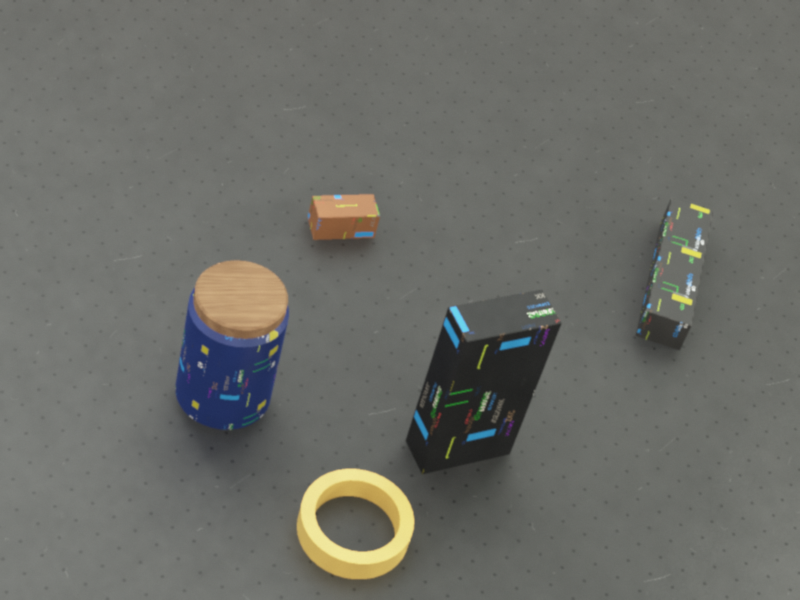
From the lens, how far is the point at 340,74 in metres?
1.96

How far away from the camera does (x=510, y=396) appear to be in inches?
61.64

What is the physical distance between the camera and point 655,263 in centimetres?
181.4

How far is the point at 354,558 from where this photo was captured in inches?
59.21

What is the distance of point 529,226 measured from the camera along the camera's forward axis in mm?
1858

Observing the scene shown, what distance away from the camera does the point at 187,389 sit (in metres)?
1.57

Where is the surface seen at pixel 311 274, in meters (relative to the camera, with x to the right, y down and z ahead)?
(-0.088, -0.025, 1.750)

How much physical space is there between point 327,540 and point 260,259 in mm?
353

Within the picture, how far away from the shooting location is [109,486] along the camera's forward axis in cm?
153.4

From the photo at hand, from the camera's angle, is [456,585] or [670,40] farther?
[670,40]

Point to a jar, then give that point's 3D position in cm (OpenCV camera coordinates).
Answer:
(231, 344), at (-14.5, 3.8, 150.7)

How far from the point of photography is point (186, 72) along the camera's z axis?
1916 mm

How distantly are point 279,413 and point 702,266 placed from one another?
1.587 ft

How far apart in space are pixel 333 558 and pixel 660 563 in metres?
0.31

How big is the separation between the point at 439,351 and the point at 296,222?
12.89 inches

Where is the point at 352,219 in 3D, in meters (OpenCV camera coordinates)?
(-0.048, -0.081, 1.772)

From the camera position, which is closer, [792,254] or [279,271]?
[279,271]

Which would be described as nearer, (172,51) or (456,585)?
(456,585)
